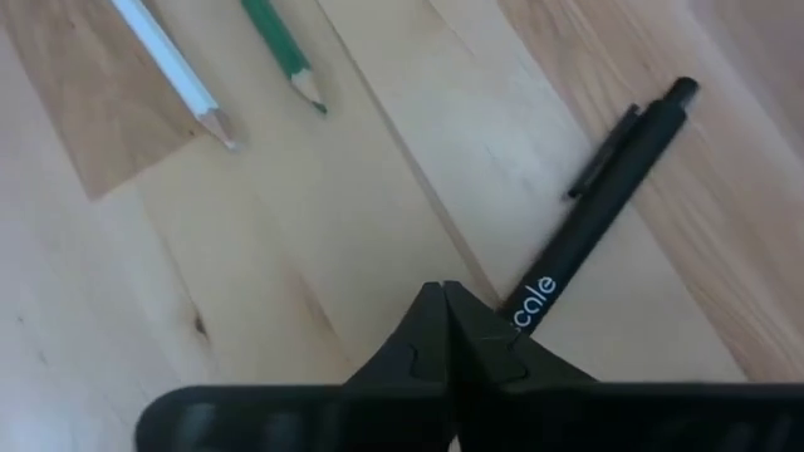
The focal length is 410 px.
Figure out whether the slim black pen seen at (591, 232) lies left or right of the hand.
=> Right.
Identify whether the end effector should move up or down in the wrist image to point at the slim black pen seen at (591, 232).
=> Up.
